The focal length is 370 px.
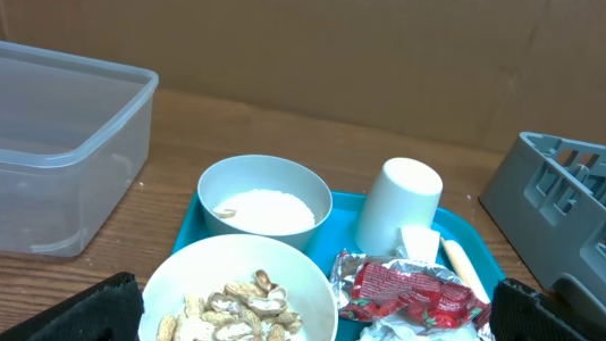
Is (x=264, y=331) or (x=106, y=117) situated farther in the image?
(x=106, y=117)

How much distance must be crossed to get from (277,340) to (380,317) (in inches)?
2.79

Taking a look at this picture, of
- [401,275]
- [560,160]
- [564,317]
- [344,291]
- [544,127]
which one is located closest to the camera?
[564,317]

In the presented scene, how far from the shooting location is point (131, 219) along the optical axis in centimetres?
34.1

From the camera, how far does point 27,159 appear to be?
230mm

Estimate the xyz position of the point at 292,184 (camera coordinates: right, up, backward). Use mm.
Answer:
(-11, -15, -385)

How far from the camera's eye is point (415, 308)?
9.71 inches

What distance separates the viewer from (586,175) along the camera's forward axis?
471 millimetres

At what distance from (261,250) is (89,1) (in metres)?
0.485

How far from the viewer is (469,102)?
23.76 inches

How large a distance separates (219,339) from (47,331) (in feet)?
0.631

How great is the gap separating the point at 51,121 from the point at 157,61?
0.209m

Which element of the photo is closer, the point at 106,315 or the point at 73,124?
the point at 106,315

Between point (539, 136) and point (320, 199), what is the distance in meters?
0.301

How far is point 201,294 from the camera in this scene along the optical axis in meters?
0.267

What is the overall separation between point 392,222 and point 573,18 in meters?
0.470

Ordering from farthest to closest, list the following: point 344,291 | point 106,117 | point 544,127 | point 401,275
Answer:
point 544,127 → point 106,117 → point 344,291 → point 401,275

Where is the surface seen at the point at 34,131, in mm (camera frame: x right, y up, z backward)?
(-297, 44, -416)

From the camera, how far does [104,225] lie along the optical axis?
1.078 feet

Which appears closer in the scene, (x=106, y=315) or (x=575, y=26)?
(x=106, y=315)

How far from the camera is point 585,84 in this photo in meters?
0.583

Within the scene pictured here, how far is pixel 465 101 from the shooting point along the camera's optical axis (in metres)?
0.602

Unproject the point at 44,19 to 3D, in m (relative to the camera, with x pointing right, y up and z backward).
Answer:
(-0.380, 0.222, -0.550)
